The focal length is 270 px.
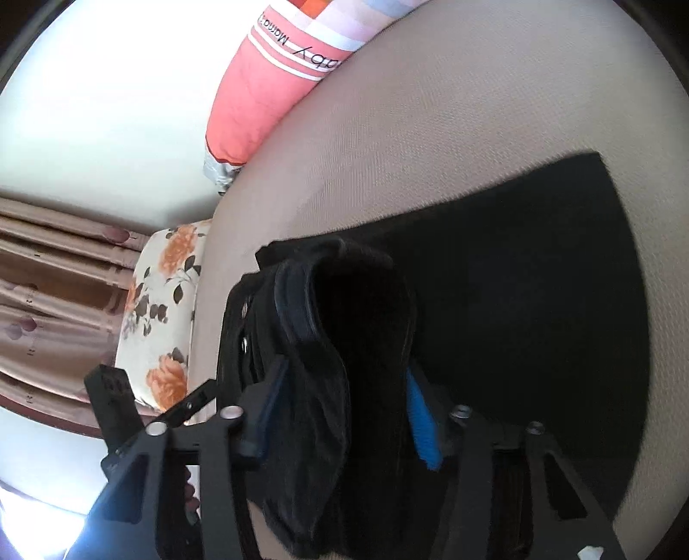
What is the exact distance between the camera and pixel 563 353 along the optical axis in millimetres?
73

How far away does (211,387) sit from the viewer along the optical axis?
0.222 metres

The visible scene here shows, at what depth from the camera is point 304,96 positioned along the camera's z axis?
13.65 inches

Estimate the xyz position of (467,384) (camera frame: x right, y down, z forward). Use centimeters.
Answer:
(5.5, 4.1, 10.3)

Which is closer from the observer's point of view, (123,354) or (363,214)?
(363,214)

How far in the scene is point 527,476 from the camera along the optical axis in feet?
0.156

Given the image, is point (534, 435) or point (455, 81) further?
point (455, 81)

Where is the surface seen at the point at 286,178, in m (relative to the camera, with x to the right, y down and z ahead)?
(-0.072, -0.144, 0.309)

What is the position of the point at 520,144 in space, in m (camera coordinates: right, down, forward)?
(0.091, -0.076, 0.098)

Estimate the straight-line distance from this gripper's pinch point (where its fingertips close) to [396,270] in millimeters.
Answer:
55

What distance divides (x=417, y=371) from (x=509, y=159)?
0.374 ft

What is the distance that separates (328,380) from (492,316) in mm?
83

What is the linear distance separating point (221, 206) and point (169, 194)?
32.1 cm

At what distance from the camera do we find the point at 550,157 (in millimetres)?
85

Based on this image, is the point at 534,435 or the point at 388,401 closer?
the point at 534,435

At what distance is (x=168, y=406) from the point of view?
0.543 meters

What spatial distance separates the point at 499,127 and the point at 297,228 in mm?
199

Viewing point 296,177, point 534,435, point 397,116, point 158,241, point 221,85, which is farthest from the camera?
point 158,241

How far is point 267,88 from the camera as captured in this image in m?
0.315

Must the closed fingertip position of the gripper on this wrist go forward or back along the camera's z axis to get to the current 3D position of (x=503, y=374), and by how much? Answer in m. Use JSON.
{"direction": "back", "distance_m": 0.038}

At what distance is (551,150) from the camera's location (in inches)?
3.34

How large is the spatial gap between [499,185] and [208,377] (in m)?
0.503

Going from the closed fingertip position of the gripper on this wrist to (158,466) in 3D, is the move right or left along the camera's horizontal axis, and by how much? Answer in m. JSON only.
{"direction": "left", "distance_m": 0.052}

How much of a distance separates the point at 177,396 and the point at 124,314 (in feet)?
1.251

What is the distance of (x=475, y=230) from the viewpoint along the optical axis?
0.113m

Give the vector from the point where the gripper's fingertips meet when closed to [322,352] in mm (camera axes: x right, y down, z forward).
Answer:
(-11, -8, -7)

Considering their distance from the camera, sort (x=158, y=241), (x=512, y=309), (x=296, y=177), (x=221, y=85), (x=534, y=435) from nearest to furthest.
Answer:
1. (x=534, y=435)
2. (x=512, y=309)
3. (x=296, y=177)
4. (x=221, y=85)
5. (x=158, y=241)
